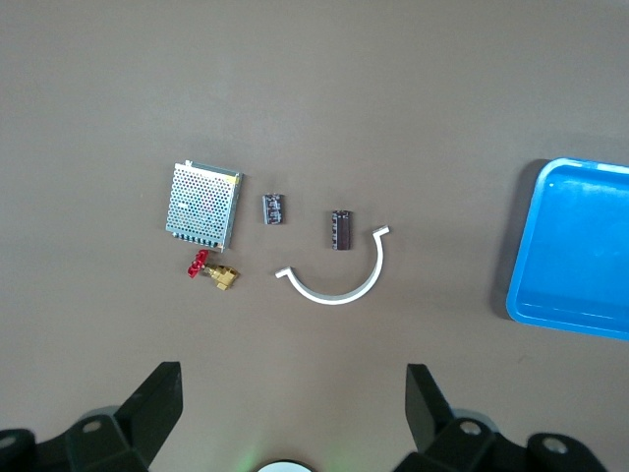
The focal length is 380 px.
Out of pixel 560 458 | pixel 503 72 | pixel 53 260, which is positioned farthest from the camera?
pixel 53 260

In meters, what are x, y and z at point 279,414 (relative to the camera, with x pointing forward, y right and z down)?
(0.698, -0.070, 0.321)

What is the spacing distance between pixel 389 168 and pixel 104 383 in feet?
2.138

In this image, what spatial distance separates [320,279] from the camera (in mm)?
649

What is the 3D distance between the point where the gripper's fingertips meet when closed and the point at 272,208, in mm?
470

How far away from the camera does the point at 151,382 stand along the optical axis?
131mm

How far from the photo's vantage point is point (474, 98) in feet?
1.905

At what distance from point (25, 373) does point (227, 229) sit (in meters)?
0.502

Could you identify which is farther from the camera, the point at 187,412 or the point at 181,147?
the point at 187,412

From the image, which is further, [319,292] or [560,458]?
[319,292]

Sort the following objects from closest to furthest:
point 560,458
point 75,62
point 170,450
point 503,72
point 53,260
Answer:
point 560,458
point 503,72
point 75,62
point 53,260
point 170,450

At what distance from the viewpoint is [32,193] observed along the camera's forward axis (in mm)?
656

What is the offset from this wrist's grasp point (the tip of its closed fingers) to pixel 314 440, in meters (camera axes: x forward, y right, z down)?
(0.538, 0.004, 0.308)

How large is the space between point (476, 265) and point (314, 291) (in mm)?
272

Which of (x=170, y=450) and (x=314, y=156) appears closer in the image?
(x=314, y=156)

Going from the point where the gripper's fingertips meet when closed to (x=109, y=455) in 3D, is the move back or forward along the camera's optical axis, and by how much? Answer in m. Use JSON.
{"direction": "back", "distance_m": 0.077}

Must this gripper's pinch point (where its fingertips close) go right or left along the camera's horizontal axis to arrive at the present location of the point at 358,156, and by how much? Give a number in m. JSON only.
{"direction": "right", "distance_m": 0.075}

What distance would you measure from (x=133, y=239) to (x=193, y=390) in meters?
0.298

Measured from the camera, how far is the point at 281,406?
695 mm

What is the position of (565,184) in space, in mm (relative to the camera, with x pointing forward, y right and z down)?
(589, 387, -87)

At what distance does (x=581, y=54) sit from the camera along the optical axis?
1.837 feet

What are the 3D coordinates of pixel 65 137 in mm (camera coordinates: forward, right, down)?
(635, -425, -173)

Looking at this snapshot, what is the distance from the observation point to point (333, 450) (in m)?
0.703

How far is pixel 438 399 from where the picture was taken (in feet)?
0.396

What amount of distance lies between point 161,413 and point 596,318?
0.707 m

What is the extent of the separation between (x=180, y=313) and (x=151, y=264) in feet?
0.329

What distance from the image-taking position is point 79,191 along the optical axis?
0.650 meters
